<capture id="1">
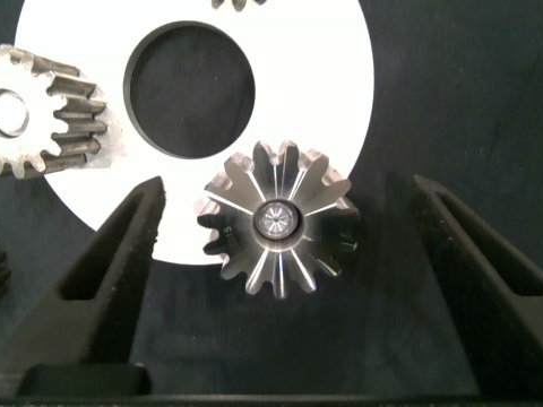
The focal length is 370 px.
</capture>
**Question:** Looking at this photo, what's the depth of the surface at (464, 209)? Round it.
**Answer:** 11 centimeters

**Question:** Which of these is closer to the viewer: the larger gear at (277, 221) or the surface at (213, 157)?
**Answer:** the larger gear at (277, 221)

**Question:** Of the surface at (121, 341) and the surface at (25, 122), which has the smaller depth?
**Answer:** the surface at (121, 341)

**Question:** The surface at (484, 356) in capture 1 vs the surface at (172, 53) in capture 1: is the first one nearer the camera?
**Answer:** yes

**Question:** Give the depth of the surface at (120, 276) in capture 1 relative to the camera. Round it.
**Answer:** 8 centimeters

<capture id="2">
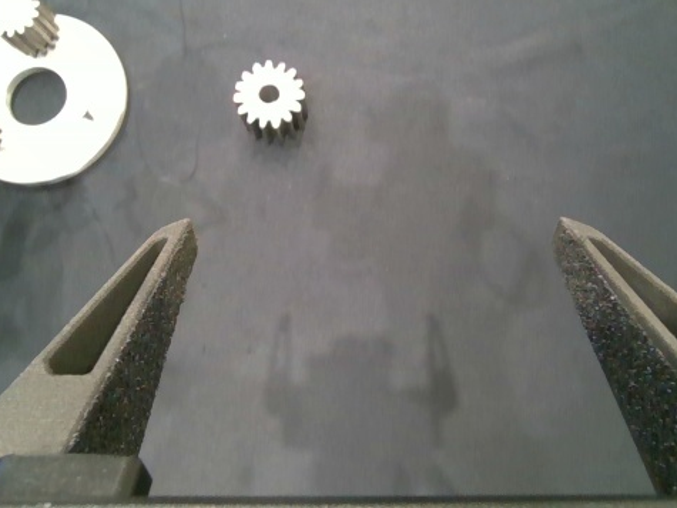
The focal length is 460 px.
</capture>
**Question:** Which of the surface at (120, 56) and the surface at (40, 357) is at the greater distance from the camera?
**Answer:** the surface at (120, 56)

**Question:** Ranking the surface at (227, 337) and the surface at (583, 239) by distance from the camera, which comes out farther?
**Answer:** the surface at (227, 337)

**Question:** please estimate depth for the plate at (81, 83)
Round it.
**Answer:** 36 centimeters

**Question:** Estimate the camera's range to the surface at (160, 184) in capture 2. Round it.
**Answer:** 35 centimeters

